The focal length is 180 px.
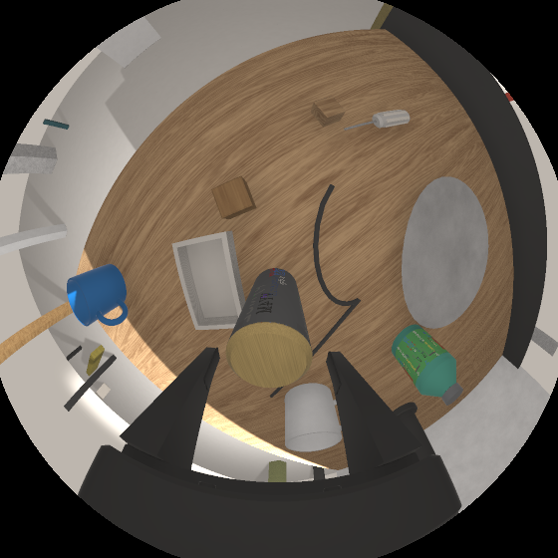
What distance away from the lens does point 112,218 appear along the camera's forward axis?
20.0cm

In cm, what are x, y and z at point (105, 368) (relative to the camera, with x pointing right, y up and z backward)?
(-180.0, -92.3, -113.0)

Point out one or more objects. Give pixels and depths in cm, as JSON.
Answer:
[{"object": "cube", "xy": [233, 198], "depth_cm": 16.6}, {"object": "tray", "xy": [210, 280], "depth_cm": 22.3}, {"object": "mug", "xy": [311, 418], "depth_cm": 20.9}, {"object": "can", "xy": [271, 333], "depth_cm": 9.3}, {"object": "bottle", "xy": [426, 364], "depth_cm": 16.9}, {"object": "block", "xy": [327, 111], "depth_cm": 13.9}]

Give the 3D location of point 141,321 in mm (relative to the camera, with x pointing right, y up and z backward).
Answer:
(-236, -73, -250)

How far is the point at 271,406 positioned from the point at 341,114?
47.2cm

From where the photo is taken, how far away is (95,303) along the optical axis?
163mm

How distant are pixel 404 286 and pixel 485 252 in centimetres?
23.8

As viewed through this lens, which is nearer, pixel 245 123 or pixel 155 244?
pixel 245 123

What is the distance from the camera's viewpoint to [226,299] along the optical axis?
230mm

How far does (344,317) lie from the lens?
0.232 m

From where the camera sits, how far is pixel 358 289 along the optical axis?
0.227 meters

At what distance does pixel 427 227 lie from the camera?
7.56 inches

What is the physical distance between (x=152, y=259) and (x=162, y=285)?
0.040 metres

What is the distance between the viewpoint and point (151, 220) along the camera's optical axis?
0.203m

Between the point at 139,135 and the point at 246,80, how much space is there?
136.2 centimetres

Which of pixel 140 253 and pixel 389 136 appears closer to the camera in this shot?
pixel 389 136

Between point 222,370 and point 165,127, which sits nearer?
point 165,127

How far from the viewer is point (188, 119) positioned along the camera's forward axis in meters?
0.161
